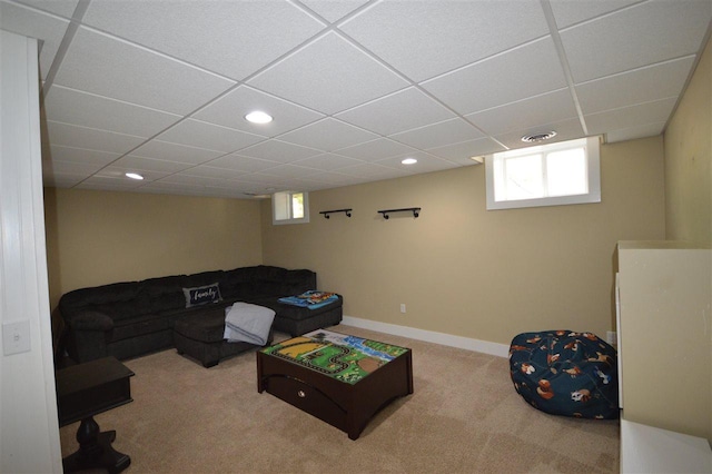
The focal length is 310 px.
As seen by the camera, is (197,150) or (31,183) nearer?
(31,183)

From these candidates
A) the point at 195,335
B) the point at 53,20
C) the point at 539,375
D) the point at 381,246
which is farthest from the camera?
the point at 381,246

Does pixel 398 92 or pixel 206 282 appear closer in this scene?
pixel 398 92

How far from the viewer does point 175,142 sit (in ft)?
8.32

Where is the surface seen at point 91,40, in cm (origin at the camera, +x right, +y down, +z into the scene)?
(-103, -77, 123)

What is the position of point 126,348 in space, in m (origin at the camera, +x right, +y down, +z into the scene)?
(-2.87, 1.40, 3.92)

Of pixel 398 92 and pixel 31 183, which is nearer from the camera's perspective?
pixel 31 183

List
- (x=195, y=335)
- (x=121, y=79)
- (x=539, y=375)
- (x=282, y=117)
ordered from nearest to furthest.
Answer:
(x=121, y=79) → (x=282, y=117) → (x=539, y=375) → (x=195, y=335)

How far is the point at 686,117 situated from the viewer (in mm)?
1854

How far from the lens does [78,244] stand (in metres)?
4.49

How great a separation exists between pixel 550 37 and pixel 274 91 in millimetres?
1318

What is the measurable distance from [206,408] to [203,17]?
9.64ft

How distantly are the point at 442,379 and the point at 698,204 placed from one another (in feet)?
7.88

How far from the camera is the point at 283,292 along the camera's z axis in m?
5.52

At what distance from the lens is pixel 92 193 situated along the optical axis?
4652 mm

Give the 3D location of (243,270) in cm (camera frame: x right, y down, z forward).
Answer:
(-218, 66, 607)

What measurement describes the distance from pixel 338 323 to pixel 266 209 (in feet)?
9.65

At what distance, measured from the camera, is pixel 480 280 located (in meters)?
3.83

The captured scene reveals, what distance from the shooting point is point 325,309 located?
16.1ft

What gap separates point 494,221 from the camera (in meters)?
3.70

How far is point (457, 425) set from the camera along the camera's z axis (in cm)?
244

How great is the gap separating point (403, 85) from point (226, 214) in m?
5.37

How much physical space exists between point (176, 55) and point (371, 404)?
2.55 meters
